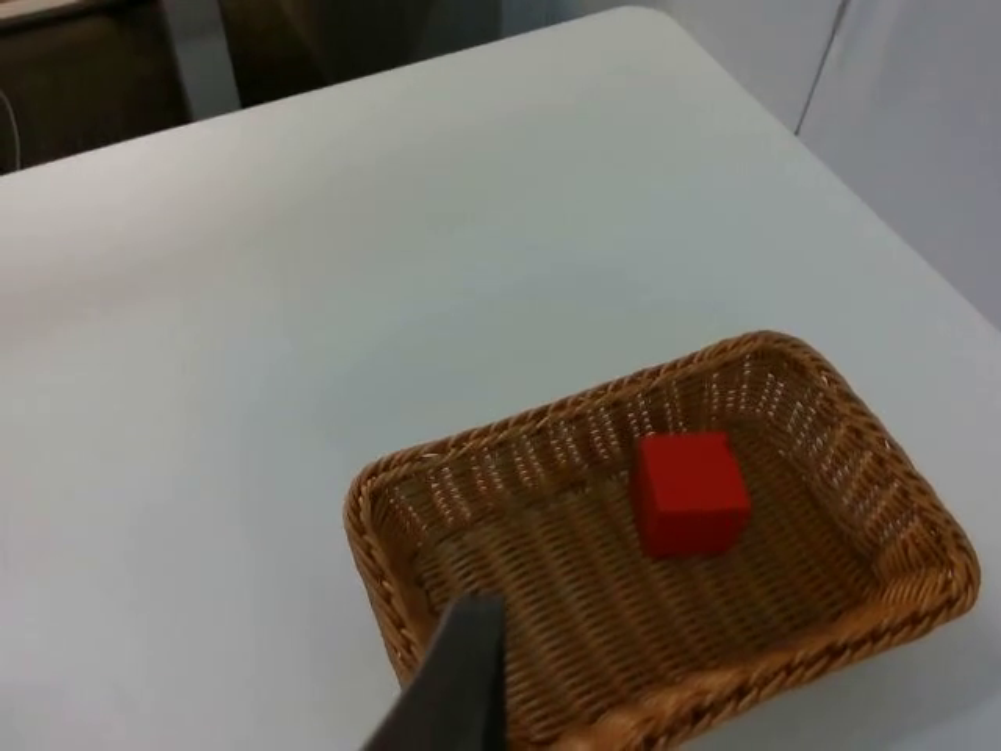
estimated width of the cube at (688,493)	2.4 inches
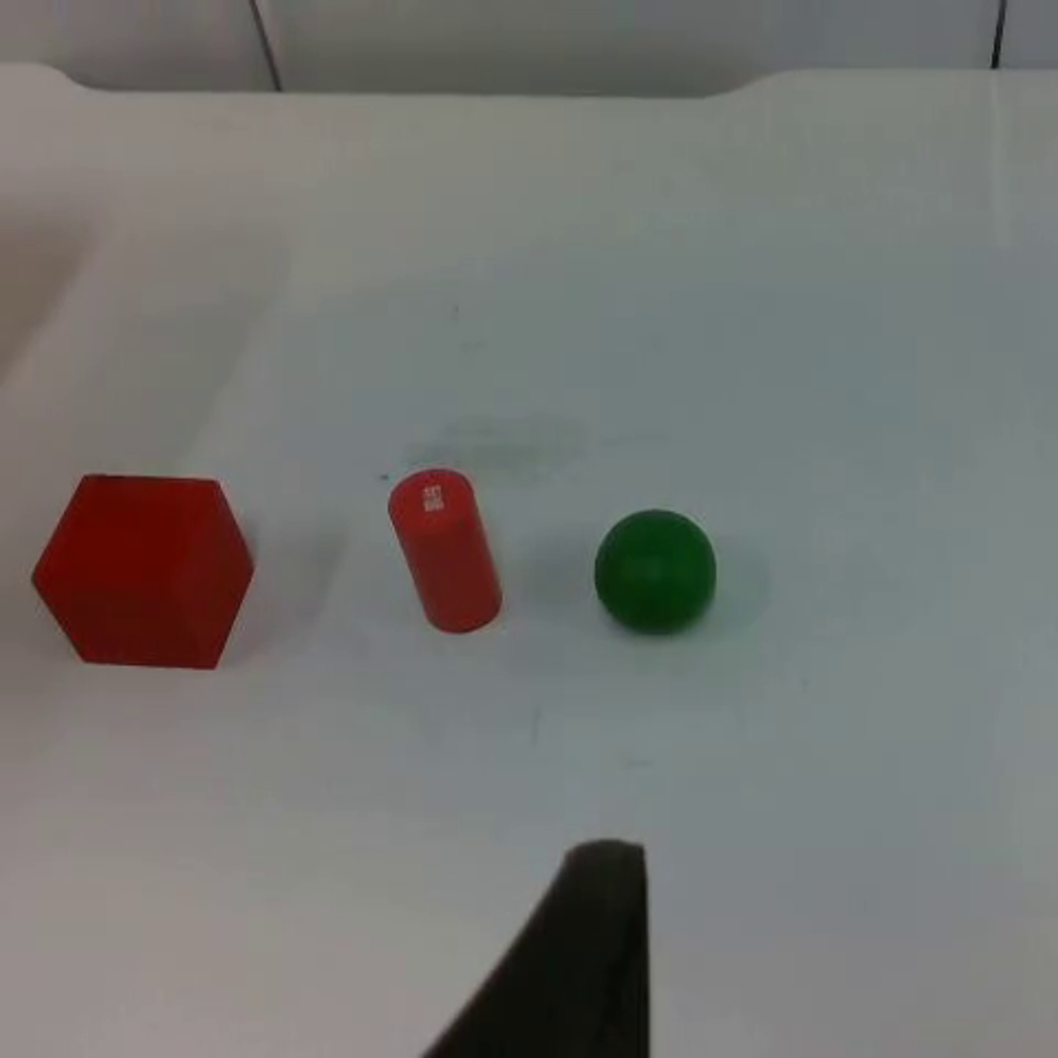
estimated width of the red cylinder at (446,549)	1.1 inches
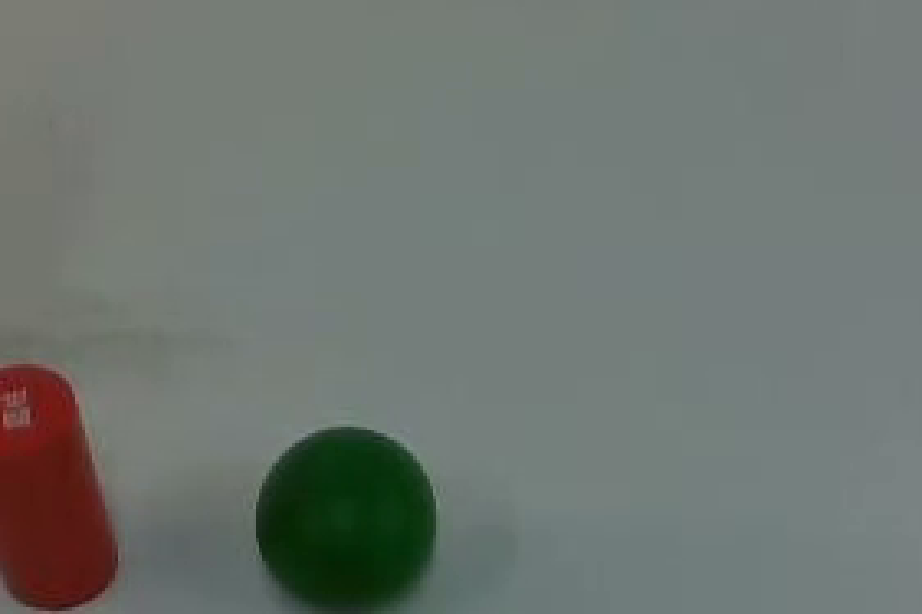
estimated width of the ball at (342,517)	1.7 inches
